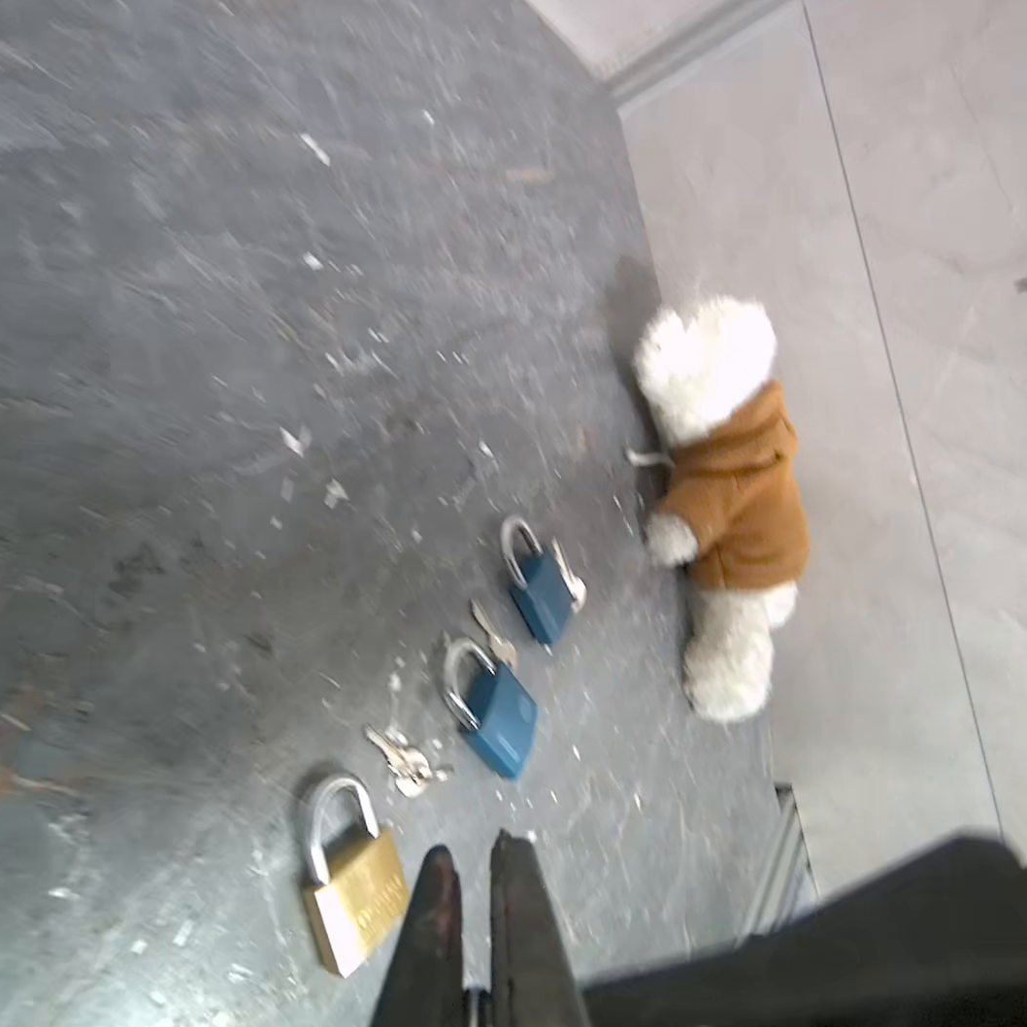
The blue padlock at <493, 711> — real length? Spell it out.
two inches

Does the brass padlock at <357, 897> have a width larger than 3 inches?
no

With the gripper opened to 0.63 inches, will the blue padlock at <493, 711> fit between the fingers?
no

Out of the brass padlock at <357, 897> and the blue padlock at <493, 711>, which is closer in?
the brass padlock

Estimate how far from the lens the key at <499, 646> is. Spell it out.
twelve inches

